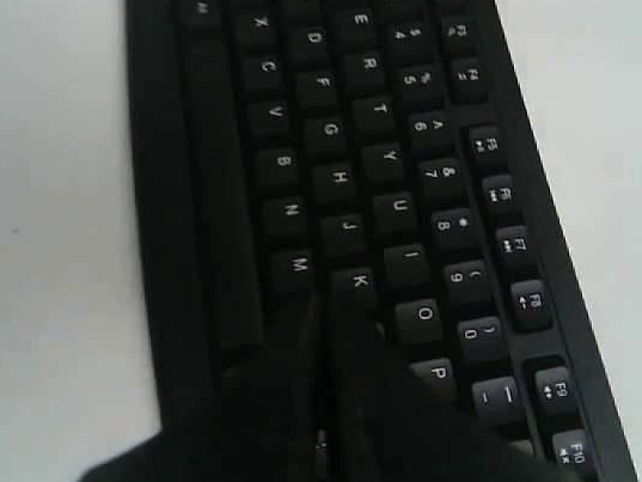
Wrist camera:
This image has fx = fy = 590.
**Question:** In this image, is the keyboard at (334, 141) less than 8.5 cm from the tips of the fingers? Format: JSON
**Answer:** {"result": false}

